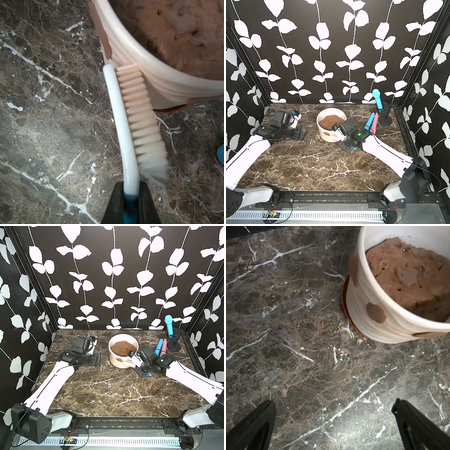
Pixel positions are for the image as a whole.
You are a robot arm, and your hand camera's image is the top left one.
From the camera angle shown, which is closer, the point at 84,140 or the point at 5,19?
the point at 84,140

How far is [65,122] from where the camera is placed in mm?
258

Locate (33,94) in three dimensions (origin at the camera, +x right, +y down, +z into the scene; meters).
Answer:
(-0.145, -0.030, 0.263)

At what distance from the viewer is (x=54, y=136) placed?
256 mm

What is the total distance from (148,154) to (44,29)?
1.006ft

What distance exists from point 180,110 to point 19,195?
0.344 meters

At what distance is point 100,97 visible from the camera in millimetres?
261

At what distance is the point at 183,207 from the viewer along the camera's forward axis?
23.7cm

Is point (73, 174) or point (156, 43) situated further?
point (73, 174)

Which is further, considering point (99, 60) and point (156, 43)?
point (99, 60)

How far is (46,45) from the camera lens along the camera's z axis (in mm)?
272

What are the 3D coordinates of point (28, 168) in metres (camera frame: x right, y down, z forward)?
(-0.151, 0.097, 0.252)

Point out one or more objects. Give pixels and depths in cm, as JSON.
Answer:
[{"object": "brush", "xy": [138, 116], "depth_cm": 8.8}]

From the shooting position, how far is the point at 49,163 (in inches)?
9.91

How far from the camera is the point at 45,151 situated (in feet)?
0.833

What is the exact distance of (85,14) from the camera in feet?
0.907

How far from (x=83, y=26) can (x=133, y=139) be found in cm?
27.2

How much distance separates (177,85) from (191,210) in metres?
0.282
